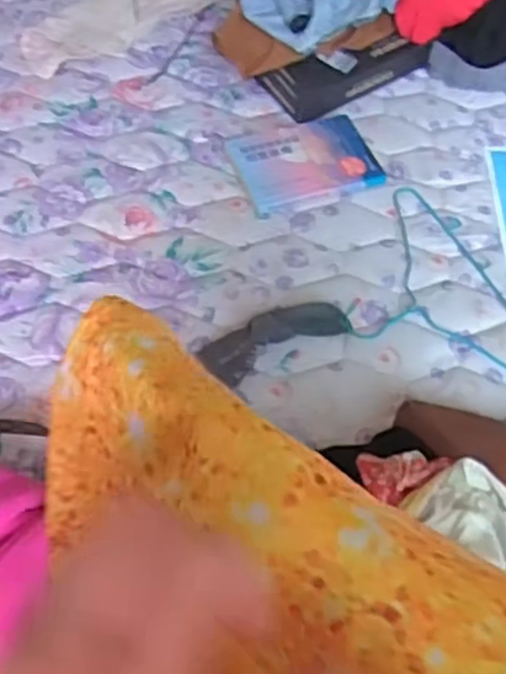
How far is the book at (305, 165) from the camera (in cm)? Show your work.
Edge pixels: (241, 180), (369, 148)
Real size ≈ 20.1 cm
Size in pixels = √((369 − 241)² + (180 − 148)²) = 132 px
Focal length ≈ 780 px
Distance from the camera = focal length × real size / size in pixels = 780 × 20.1 / 132 = 118.8 cm
